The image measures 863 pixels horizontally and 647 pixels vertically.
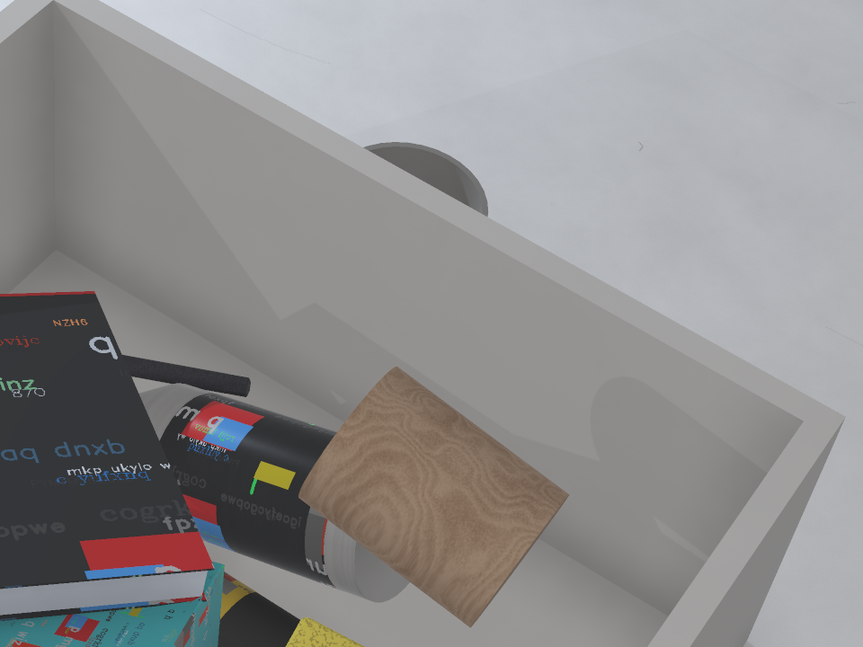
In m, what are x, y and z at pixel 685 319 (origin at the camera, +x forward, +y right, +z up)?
(1.131, 0.129, 0.002)

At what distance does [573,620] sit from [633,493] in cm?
7.4

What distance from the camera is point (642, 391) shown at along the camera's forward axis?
922 millimetres

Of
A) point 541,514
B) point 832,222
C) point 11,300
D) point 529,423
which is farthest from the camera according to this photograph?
point 832,222

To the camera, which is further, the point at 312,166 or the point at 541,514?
the point at 312,166

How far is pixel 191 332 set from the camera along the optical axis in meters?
1.083

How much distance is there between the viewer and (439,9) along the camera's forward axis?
49.45 inches

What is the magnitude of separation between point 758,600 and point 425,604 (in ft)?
0.490

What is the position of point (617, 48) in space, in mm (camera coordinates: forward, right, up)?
(1253, 104, 155)

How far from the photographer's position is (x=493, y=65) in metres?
1.233

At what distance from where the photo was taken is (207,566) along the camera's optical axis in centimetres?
81.2

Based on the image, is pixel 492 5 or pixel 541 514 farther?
pixel 492 5

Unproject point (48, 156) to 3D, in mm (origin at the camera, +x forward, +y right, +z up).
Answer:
(1048, -180, 79)

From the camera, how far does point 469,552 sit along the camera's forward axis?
81.7cm

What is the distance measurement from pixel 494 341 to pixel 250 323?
0.148 meters

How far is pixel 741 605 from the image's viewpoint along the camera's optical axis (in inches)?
35.39

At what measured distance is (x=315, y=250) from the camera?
0.987 m

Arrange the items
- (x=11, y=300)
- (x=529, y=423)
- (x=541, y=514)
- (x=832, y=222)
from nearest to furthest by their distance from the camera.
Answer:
1. (x=541, y=514)
2. (x=11, y=300)
3. (x=529, y=423)
4. (x=832, y=222)

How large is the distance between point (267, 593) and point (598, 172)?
12.78 inches

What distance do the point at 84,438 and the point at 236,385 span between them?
11.9 centimetres

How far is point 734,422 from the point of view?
0.902 meters

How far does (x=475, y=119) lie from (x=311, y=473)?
1.361ft
